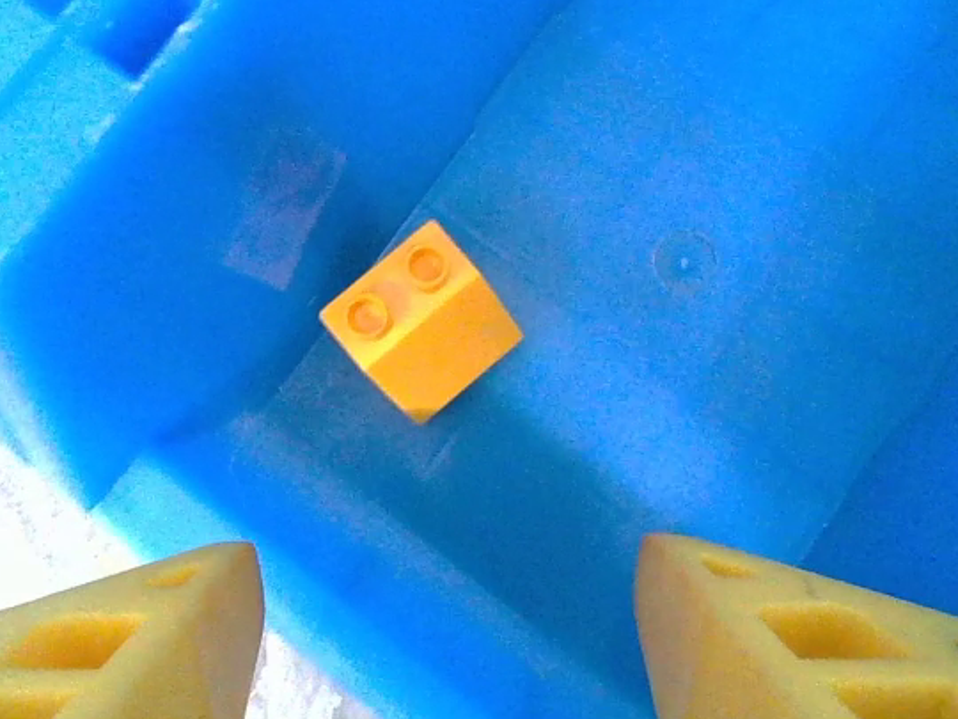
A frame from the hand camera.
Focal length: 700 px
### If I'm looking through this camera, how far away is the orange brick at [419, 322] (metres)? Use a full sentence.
The depth of the orange brick at [419, 322] is 0.139 meters.

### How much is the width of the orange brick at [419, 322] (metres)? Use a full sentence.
For the orange brick at [419, 322], the width is 0.031 meters.

